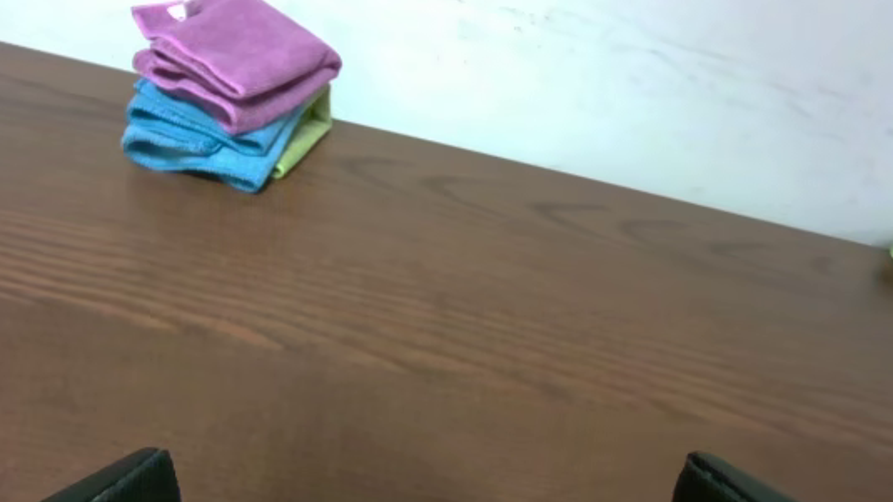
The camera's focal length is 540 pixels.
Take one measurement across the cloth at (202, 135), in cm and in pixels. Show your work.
True size ≈ 16.2 cm
Endpoints: (126, 133), (316, 140)
Apparent size = √((316 - 126)² + (140 - 133)²) = 190 px
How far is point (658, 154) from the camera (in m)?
0.633
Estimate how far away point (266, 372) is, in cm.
30.4
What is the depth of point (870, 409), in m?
0.410
